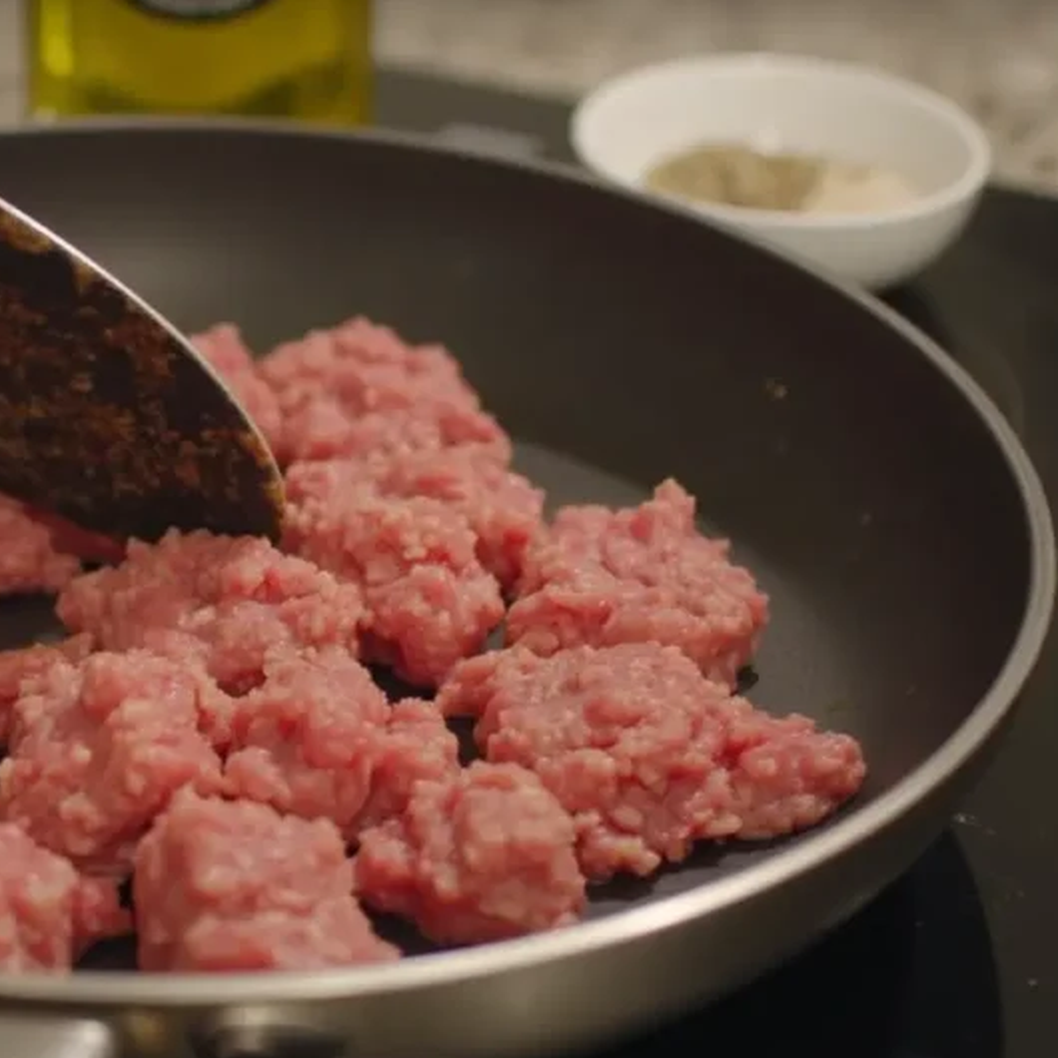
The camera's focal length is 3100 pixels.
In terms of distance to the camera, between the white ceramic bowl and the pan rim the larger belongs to the white ceramic bowl.
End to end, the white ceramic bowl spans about 8.9 cm.
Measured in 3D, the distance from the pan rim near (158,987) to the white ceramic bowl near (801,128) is 34.6 cm.
